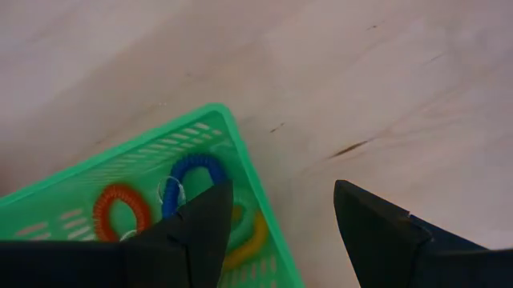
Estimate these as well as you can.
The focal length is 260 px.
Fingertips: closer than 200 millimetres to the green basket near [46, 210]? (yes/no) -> Yes
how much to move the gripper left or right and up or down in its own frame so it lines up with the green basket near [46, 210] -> Left: 146 millimetres; down: 39 millimetres
